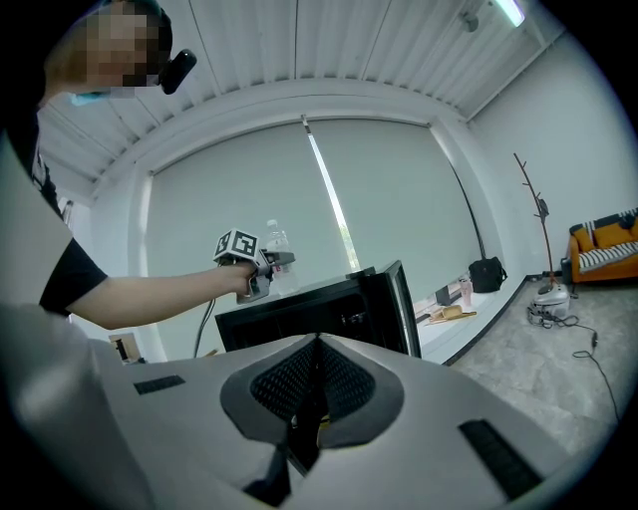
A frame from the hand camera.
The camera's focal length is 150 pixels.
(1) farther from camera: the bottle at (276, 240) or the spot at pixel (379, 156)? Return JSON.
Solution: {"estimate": "spot at pixel (379, 156)"}
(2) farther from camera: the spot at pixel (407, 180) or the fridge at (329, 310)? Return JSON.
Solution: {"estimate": "spot at pixel (407, 180)"}
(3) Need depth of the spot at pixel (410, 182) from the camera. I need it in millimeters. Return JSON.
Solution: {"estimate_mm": 1263}
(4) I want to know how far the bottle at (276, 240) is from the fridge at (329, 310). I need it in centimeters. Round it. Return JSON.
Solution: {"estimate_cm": 25}
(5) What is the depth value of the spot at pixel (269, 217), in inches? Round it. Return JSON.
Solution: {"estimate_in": 42}
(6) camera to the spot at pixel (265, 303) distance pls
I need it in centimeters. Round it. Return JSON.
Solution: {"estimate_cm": 31}
